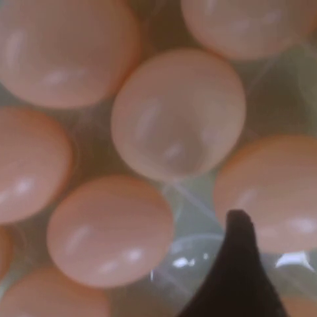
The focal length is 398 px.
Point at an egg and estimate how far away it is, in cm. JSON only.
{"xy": [286, 192], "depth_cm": 14.3}
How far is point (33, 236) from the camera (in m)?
0.198
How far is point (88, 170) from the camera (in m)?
0.186
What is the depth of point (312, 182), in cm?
14.2
